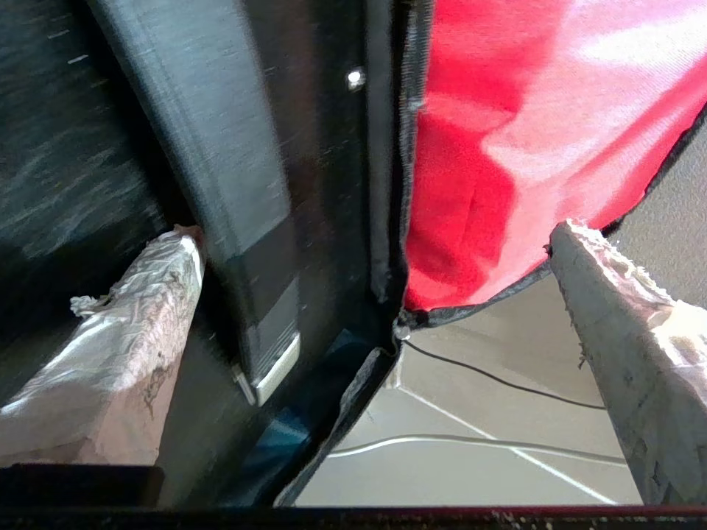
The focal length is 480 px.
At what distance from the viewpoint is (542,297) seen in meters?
0.469

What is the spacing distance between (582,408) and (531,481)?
175mm

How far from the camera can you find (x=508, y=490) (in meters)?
0.660

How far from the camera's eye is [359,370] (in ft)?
0.835

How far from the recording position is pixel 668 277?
37.0cm

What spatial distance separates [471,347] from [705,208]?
0.326 m

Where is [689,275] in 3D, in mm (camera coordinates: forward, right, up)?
(358, 250, -8)

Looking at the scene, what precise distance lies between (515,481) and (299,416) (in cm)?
56.0

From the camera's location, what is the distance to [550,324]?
48.6 cm

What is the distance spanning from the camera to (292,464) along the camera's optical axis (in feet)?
0.706

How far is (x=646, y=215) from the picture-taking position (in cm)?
34.5

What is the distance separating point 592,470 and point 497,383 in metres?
0.175

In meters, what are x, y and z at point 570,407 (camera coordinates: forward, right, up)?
(0.565, 0.255, -0.168)

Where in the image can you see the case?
(210, 163)

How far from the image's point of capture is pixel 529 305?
48.5 cm
